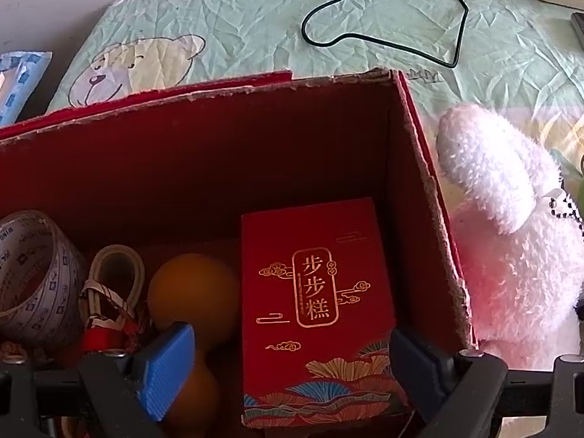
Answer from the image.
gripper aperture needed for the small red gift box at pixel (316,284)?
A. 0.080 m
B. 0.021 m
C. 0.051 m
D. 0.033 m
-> A.
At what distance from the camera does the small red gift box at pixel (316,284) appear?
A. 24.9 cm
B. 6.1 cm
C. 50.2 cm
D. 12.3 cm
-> A.
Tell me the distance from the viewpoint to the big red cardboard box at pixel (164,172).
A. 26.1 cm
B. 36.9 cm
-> A.
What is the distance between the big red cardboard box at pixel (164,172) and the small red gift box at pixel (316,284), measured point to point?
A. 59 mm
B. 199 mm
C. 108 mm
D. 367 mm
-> C.
